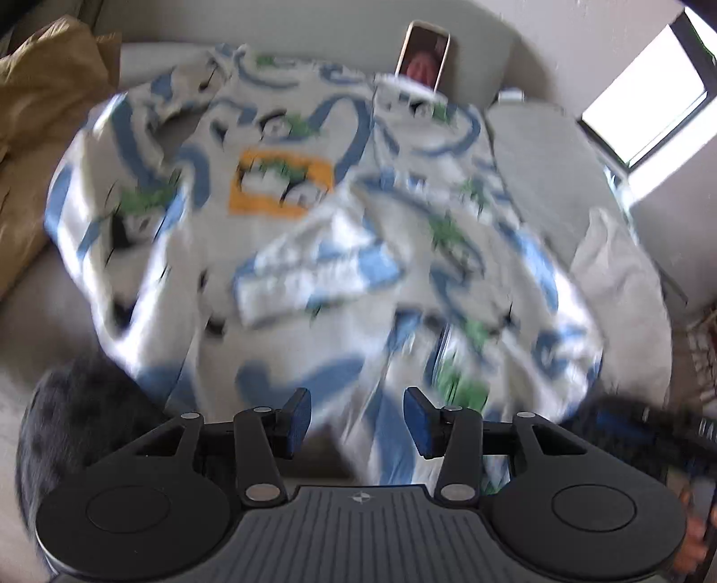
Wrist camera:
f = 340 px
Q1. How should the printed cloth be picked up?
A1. pinch a loose fold and lift gently

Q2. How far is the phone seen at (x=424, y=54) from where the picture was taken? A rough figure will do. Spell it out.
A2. four hundred seventy-seven millimetres

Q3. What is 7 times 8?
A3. Seven times eight is 56.

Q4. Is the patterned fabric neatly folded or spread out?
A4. spread out and rumpled

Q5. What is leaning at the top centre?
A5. a phone

